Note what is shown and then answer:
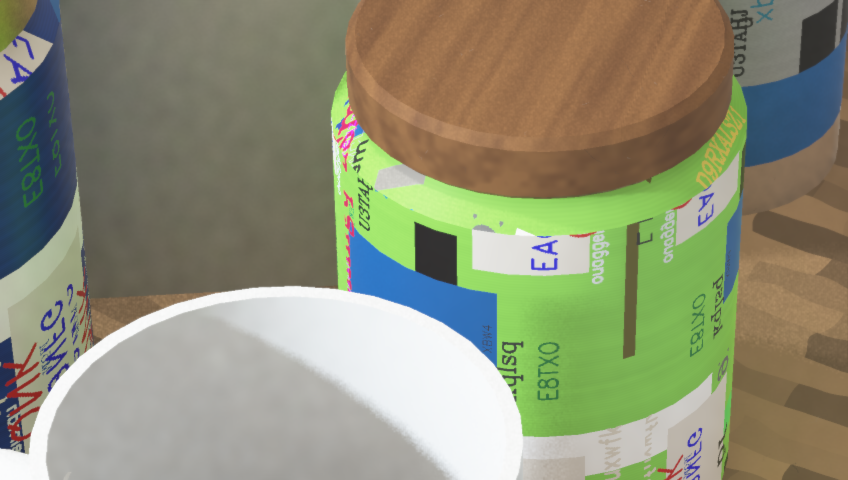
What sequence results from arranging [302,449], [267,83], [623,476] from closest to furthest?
[302,449]
[623,476]
[267,83]

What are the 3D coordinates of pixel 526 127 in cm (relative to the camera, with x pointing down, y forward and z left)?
(-2.2, 61.9, -2.0)

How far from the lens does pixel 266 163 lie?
2.444ft

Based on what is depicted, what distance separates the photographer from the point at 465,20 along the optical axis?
0.649m

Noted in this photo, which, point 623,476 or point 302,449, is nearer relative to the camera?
point 302,449

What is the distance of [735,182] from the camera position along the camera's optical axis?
25.56 inches

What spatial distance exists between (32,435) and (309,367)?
2.51 inches

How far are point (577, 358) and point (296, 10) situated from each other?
12.3 cm

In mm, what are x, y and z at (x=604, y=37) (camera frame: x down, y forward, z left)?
(-41, 644, -37)

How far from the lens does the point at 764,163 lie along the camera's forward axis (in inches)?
30.72

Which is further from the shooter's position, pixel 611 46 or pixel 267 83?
pixel 267 83

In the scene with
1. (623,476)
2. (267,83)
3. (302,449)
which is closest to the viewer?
(302,449)

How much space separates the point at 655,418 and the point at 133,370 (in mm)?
125

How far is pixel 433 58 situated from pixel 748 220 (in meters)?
0.171

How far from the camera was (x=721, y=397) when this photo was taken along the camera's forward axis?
0.683m

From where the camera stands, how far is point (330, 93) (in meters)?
0.734

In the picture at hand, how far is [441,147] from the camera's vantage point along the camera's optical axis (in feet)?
2.040

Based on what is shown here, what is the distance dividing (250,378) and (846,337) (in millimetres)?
196

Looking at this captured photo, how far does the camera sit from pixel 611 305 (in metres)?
0.637

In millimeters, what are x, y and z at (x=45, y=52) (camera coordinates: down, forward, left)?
(-38, 635, 76)

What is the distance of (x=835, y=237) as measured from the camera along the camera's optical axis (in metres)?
0.781

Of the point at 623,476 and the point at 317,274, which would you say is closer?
the point at 623,476
